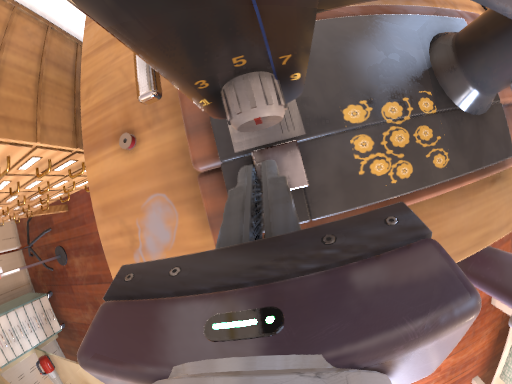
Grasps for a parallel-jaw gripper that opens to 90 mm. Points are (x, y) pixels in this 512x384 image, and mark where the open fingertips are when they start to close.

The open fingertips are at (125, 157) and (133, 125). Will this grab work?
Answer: Yes

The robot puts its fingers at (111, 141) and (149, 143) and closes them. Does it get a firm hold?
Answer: Yes

